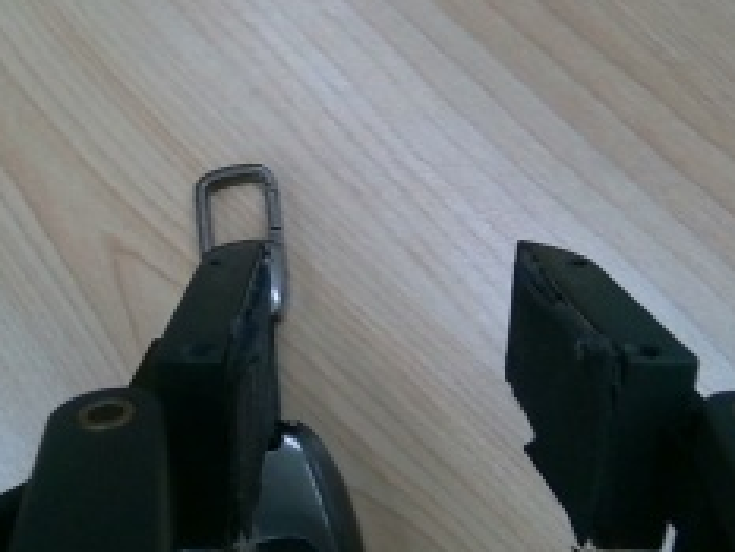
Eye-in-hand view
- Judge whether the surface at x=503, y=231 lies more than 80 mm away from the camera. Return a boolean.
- true
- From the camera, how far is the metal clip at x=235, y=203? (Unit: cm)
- 17.8 cm
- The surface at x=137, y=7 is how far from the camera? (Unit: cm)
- 19.4 cm
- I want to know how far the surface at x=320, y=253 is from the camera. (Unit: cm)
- 17.4 cm
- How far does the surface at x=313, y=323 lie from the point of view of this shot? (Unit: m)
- 0.170 m
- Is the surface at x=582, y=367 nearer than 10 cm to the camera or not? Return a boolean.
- true
